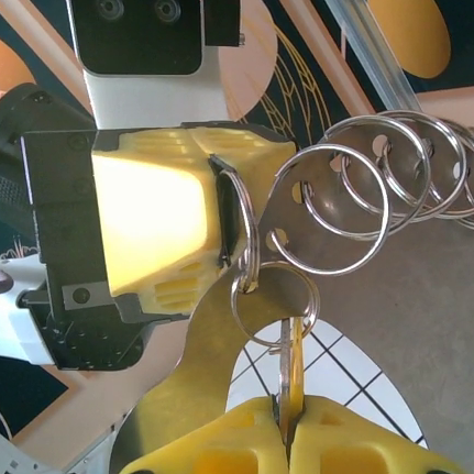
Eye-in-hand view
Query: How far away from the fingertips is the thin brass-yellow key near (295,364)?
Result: 0.016 m
